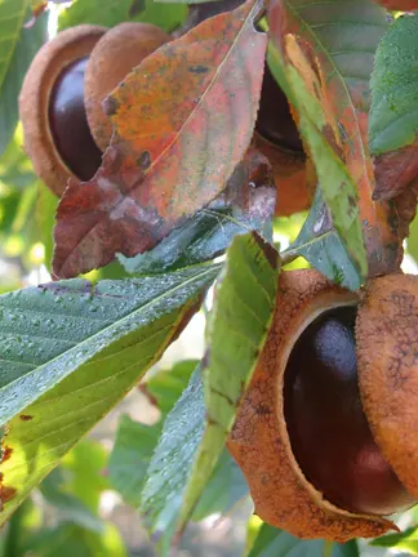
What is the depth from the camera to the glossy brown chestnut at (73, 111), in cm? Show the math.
Edges: (68, 66), (86, 180)
Actual size across the view ≈ 2.8 cm
Size in pixels = √((86 − 68)² + (180 − 66)²) = 115 px
Focal length ≈ 1410 px
Distance = focal length × actual size / size in pixels = 1410 × 2.8 / 115 = 34.3 cm
